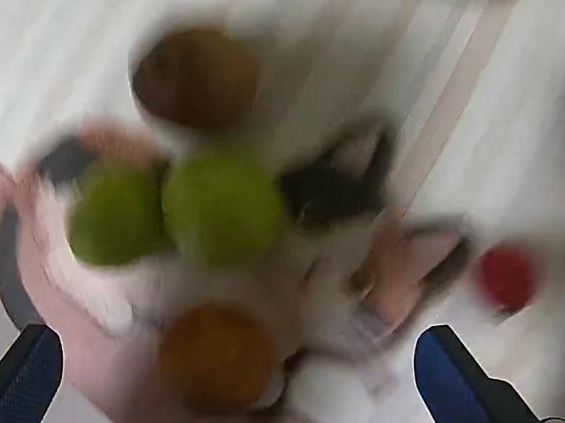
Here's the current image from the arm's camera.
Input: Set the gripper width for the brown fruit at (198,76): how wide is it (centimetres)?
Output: 5.9 centimeters
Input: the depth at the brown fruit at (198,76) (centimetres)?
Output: 21.8 centimeters
